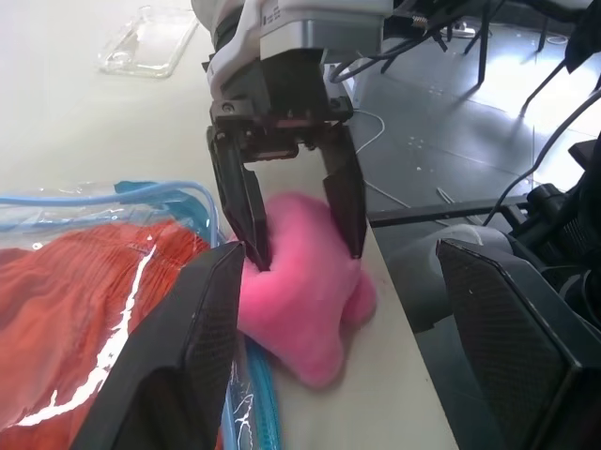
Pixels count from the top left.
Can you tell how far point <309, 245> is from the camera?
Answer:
About 0.179 m from the camera.
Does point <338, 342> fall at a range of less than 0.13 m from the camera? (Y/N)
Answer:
N
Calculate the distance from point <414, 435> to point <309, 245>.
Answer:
Straight line: 0.108 m.
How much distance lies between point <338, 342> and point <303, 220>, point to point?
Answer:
Around 0.065 m, point to point.
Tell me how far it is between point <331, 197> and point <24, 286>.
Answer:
Looks like 0.173 m.
